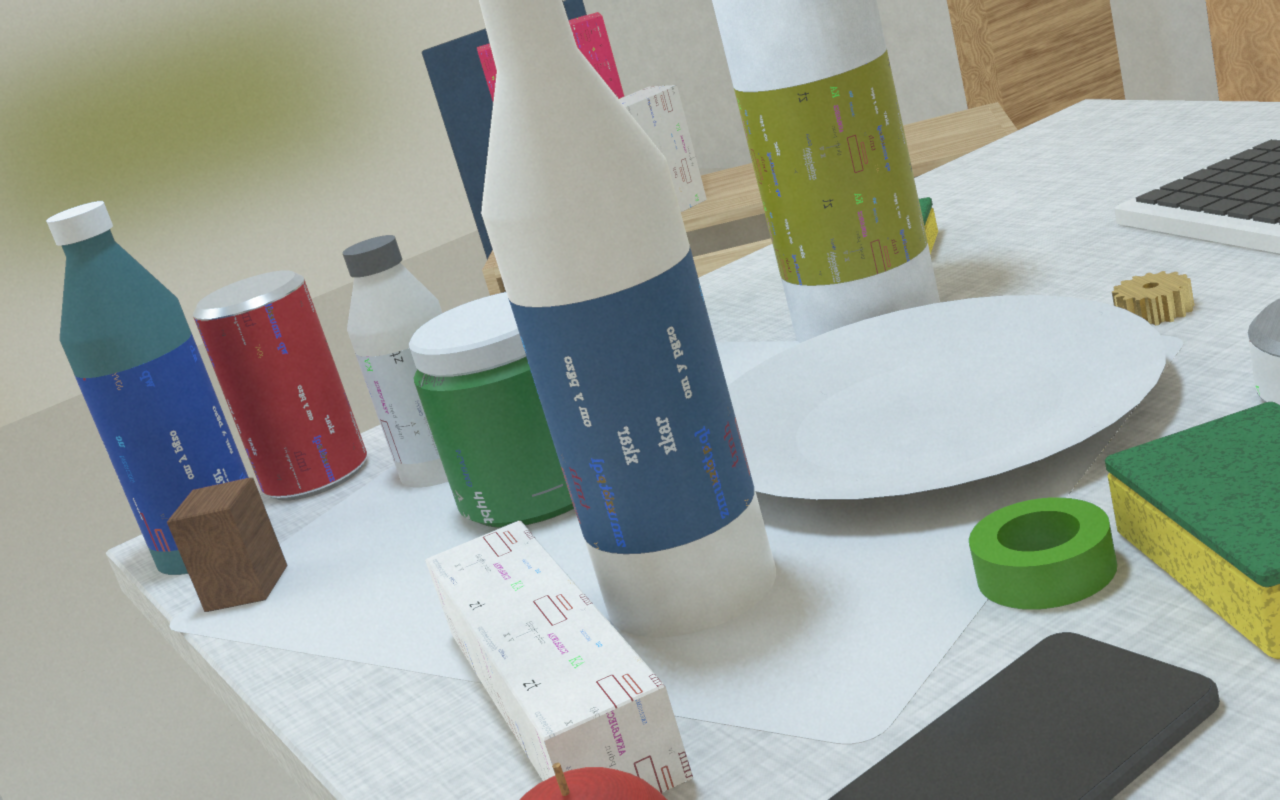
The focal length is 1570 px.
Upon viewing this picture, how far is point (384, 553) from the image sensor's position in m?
0.808

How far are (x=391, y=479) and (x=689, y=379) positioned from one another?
33.3cm

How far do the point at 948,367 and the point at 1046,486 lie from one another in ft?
0.501

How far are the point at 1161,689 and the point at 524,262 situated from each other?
0.275 meters

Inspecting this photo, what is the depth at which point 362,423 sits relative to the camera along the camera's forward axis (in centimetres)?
397.9

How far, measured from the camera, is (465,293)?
4.870m

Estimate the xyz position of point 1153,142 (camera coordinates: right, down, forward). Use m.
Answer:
(0.366, -0.184, 1.115)

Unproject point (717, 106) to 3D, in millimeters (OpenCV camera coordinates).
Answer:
(266, -1008, 5374)

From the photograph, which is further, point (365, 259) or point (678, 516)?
point (365, 259)

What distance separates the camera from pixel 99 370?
0.812 meters

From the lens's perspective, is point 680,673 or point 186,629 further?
point 186,629

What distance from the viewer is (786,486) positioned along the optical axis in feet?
2.349

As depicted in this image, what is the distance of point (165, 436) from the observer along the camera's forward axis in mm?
827

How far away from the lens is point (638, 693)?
538mm

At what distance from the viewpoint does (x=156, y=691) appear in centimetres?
288.2

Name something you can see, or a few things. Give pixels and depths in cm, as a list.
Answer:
- can (281,384): 88.6 cm
- gear (1155,296): 81.0 cm

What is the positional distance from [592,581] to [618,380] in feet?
0.465

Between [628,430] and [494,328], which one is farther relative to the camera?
[494,328]
